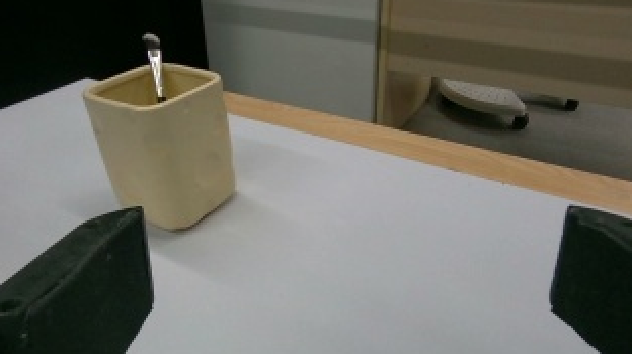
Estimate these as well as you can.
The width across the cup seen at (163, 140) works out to 10 centimeters.
